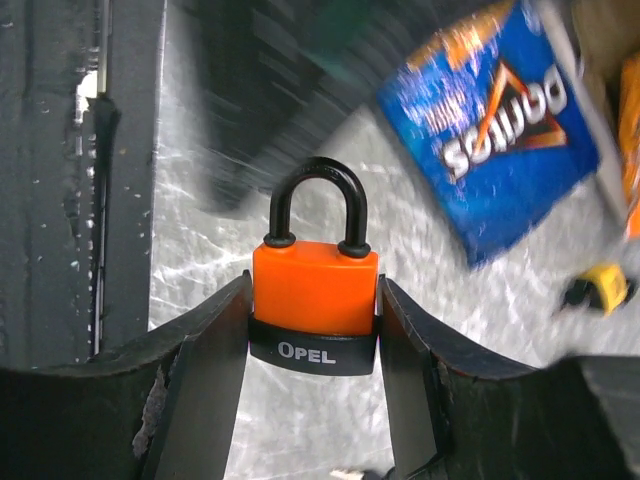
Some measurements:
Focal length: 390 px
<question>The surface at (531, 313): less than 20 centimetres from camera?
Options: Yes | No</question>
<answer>No</answer>
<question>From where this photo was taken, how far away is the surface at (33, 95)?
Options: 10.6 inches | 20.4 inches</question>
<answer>10.6 inches</answer>
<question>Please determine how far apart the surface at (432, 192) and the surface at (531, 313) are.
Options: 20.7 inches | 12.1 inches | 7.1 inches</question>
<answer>7.1 inches</answer>
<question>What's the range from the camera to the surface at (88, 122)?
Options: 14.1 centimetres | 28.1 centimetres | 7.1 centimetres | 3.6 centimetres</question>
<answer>28.1 centimetres</answer>
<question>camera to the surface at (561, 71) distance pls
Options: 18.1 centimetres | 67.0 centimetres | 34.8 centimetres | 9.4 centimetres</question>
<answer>34.8 centimetres</answer>
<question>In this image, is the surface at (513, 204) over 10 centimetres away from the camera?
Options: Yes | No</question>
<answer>Yes</answer>
